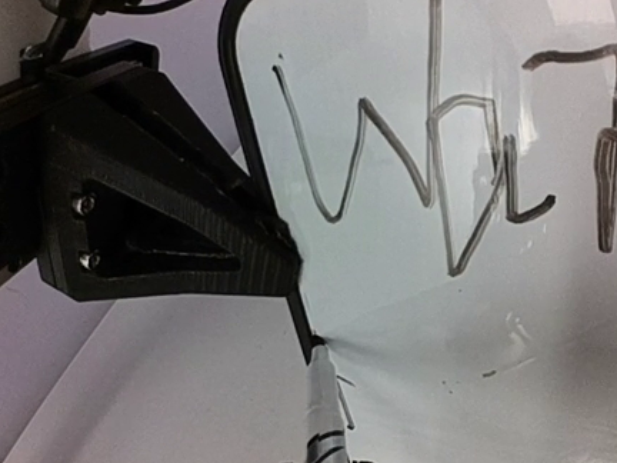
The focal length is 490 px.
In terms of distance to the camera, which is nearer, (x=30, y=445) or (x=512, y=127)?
(x=512, y=127)

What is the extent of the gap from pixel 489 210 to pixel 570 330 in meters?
0.031

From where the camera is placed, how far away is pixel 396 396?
13.4cm

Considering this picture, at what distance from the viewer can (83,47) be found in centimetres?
15.2

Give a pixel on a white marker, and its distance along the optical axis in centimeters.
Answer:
[323,439], 10.3 centimeters

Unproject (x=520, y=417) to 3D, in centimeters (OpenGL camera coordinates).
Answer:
(5.3, -4.7, -10.9)

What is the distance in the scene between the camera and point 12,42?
0.391 feet

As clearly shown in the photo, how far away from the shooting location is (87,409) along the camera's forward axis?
1.600 feet

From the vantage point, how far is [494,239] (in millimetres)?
94

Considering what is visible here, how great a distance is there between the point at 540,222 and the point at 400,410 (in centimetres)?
7.5

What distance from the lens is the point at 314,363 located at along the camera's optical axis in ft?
0.437

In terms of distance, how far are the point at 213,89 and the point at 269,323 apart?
400mm

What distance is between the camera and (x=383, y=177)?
104mm

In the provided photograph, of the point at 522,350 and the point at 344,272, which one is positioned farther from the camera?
the point at 344,272

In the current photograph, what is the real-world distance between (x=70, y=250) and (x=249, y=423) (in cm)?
28.4

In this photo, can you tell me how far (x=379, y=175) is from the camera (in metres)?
0.105

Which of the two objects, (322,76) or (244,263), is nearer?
(322,76)

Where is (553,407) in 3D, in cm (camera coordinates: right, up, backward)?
(5.8, -4.2, -10.2)
